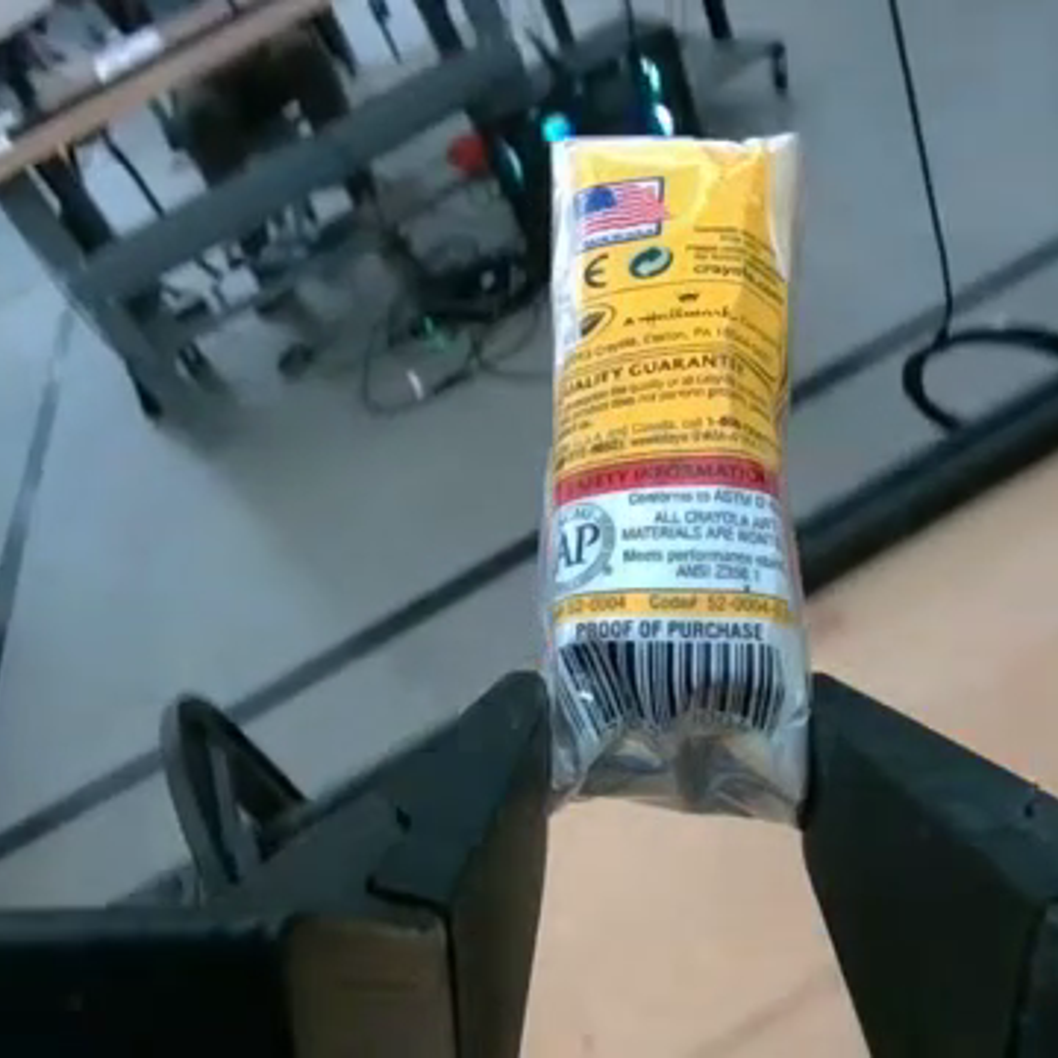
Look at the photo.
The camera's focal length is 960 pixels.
Q1. the yellow-and-white packet @ (671, 442) how wide
A1. 26 mm

